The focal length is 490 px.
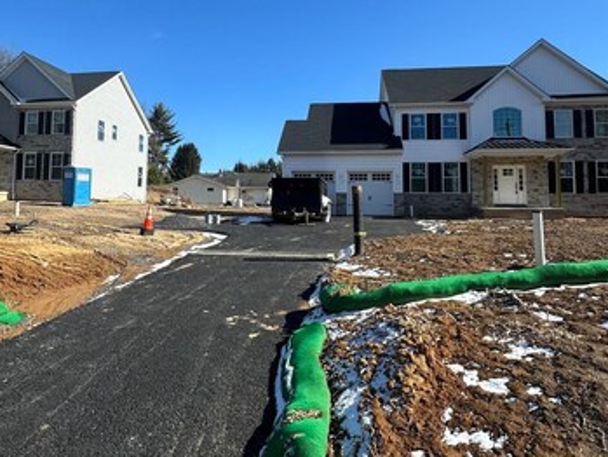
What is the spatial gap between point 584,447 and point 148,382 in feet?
12.3

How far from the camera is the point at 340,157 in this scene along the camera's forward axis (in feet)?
89.3

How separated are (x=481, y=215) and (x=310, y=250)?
613 inches

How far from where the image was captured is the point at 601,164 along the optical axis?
26404 millimetres

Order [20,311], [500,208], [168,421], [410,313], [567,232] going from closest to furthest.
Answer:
[168,421] < [410,313] < [20,311] < [567,232] < [500,208]

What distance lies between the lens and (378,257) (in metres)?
11.1

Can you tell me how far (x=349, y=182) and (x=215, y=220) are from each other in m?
10.2

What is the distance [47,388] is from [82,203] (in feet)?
74.1

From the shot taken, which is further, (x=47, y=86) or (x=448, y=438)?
(x=47, y=86)

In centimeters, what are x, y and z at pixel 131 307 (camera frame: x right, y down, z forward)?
(-269, 119, 764)

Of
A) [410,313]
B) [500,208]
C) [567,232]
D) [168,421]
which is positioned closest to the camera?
[168,421]

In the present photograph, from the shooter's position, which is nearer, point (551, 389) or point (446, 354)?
point (551, 389)

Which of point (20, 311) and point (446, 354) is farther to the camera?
point (20, 311)

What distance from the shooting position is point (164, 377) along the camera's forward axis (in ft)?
17.0

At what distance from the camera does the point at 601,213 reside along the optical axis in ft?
86.0

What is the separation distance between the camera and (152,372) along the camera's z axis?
5.32 metres

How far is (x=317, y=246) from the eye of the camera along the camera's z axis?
45.1ft

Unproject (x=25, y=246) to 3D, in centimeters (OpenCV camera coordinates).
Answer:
(-602, 36, 1035)

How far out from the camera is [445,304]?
6.54 metres

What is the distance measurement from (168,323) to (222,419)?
280cm

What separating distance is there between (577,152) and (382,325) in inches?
994

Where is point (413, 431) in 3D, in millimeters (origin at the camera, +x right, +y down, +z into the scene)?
(768, 1420, 3734)

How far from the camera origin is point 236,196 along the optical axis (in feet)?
202
